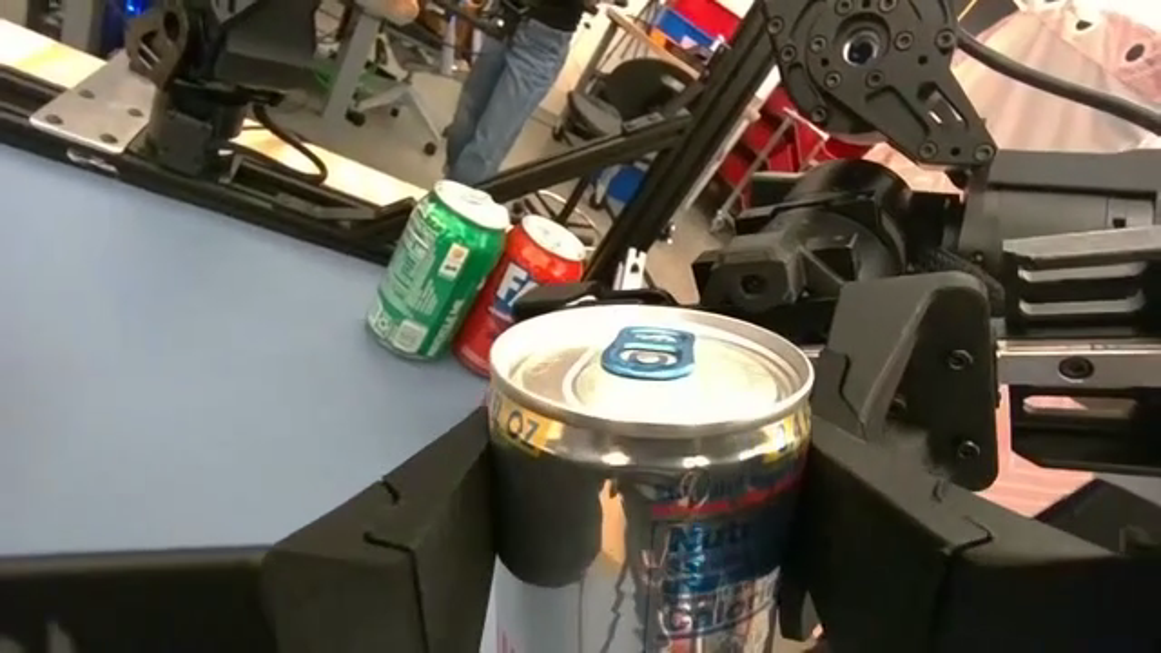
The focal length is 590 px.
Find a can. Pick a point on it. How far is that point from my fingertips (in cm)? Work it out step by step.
Where the fingertips would meet: pixel (641, 435), depth: about 11.0 cm
Can: pixel (650, 409), depth: about 7.9 cm
Ahead = object depth - fingertip depth = 7.9 - 11.0 = -3.1 cm
Right of the fingertips: about -0.2 cm
Down from the fingertips: about -0.9 cm
Total distance = sqrt(ahead^2 + right^2 + down^2) = sqrt((-3.1)^2 + (-0.2)^2 + (-0.9)^2) = 3.2 cm
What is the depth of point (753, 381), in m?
0.087
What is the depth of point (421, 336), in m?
0.420
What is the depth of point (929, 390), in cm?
14.6
